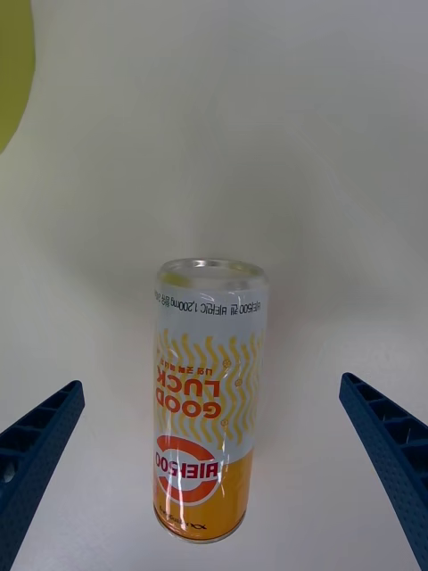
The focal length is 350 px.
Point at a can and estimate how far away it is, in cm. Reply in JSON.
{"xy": [203, 419], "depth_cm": 15.2}
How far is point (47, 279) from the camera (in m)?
0.215
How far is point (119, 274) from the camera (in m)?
0.202
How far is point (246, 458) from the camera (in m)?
0.168
